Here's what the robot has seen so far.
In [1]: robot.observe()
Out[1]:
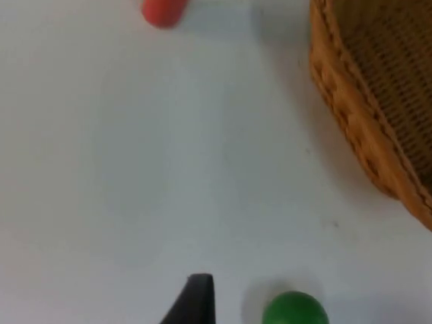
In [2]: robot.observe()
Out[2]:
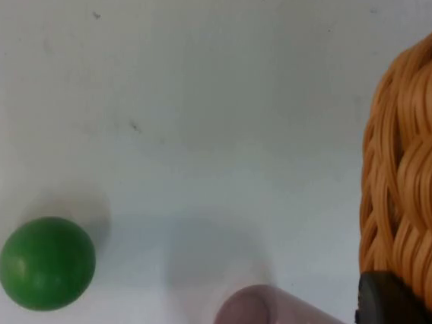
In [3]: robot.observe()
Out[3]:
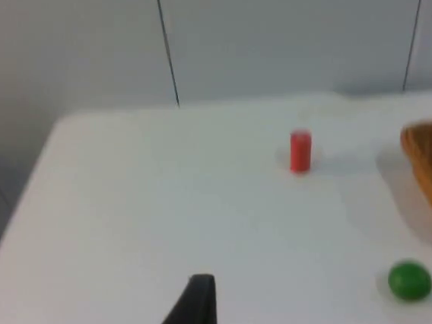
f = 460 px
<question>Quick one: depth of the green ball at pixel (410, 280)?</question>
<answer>462 millimeters</answer>
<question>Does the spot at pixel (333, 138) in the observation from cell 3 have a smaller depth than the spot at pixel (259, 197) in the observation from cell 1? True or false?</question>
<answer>False</answer>
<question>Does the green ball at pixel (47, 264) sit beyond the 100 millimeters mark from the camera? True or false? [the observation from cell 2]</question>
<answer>True</answer>
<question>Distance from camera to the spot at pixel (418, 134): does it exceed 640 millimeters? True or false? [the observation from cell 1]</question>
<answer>False</answer>
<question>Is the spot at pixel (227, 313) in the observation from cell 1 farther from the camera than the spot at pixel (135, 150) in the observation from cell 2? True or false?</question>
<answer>True</answer>
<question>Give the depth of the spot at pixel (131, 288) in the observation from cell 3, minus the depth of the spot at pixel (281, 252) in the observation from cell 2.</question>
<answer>218 millimeters</answer>
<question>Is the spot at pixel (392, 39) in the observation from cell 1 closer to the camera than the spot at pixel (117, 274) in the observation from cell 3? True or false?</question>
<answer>True</answer>
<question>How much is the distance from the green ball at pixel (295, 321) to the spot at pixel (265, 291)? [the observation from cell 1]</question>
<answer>40 millimeters</answer>
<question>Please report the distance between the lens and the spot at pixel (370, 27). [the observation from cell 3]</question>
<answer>769 millimeters</answer>
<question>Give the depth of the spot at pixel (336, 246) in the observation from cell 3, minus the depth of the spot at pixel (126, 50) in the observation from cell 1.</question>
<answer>223 millimeters</answer>
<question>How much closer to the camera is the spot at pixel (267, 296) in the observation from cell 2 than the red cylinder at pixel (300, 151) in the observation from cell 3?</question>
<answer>353 millimeters</answer>
